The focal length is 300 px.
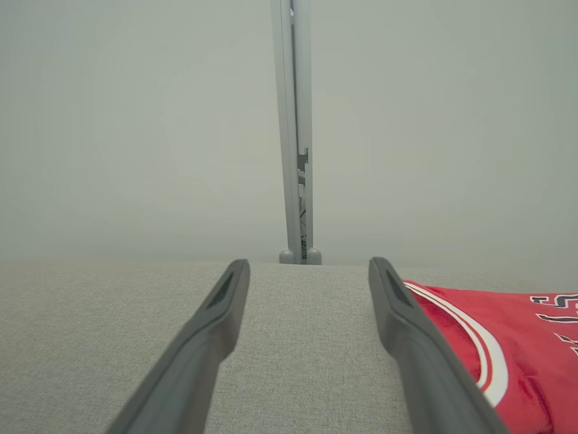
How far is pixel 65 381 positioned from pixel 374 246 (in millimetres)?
637

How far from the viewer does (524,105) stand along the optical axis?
577 millimetres

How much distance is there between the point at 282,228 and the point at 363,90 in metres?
0.361

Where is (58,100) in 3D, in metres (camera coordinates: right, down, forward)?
(-0.530, -0.267, 0.717)

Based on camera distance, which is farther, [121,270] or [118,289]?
[121,270]

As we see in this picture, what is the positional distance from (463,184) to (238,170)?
518 millimetres

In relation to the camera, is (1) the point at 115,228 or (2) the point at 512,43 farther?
(1) the point at 115,228

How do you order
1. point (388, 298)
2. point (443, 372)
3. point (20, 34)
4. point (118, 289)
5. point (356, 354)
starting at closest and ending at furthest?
point (443, 372)
point (388, 298)
point (356, 354)
point (118, 289)
point (20, 34)

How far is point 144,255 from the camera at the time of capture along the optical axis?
83.8cm

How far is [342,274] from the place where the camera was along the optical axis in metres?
0.440

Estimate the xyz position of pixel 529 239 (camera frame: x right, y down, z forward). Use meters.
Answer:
(0.574, 0.052, 0.664)

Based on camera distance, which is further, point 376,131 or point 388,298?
point 376,131

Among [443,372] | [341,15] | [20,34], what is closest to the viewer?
[443,372]

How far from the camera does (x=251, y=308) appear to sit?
1.192ft

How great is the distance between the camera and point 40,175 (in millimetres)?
792

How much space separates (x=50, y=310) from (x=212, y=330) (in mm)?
437

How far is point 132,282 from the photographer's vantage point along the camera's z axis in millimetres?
442

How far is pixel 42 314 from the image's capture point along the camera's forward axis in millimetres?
382

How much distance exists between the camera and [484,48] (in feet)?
1.834

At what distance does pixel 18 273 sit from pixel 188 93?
0.469m

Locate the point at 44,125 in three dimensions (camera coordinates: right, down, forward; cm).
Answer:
(-58.5, -21.7, 74.3)

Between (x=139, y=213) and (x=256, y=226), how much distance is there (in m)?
0.309

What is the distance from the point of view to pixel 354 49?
601 millimetres
